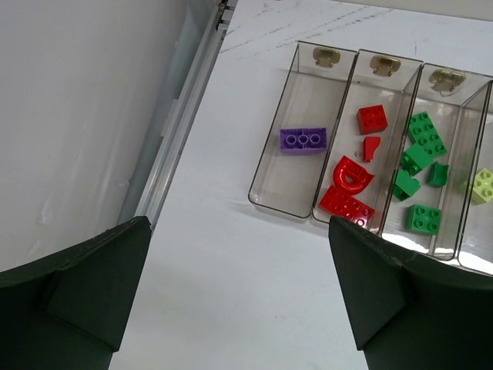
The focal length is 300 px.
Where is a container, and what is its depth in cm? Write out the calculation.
Position in the image: (266, 202)
Edges: (276, 209), (329, 47)
Span in pixels = √((329 - 276)² + (209 - 47)²) = 170 px
True span ≈ 22.8 cm
Depth = focal length · true span / span in pixels = 300 · 22.8 / 170 = 40.2 cm
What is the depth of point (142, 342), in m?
0.399
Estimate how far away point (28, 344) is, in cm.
7.1
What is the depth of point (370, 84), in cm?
43.3
